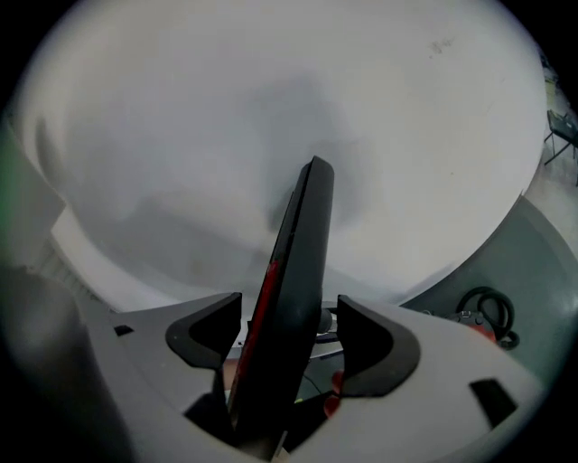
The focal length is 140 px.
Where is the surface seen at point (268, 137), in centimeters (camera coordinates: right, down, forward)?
(-1.9, -8.6, 11.2)

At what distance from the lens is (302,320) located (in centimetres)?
8.5

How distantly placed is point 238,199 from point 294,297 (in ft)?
0.395

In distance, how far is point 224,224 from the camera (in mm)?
172

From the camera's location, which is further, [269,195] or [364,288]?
[364,288]

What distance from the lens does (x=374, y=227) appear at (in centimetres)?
18.9

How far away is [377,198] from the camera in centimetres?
15.7

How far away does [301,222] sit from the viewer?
0.356ft

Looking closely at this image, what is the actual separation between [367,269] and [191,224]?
0.336 meters

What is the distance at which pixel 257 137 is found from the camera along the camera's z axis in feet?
0.366

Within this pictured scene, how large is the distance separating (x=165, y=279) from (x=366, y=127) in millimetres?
481

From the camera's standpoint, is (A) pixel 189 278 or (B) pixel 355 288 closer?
(A) pixel 189 278

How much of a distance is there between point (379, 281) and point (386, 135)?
34.4 cm

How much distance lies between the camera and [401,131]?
10.4 centimetres

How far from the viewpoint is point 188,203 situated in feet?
0.486

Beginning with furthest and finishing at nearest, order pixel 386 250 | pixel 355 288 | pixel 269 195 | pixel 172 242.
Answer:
pixel 355 288, pixel 386 250, pixel 172 242, pixel 269 195

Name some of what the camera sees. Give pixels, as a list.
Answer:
- coiled cable (484, 309)

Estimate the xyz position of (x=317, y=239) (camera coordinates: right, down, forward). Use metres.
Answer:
(0.023, 0.007, 0.108)
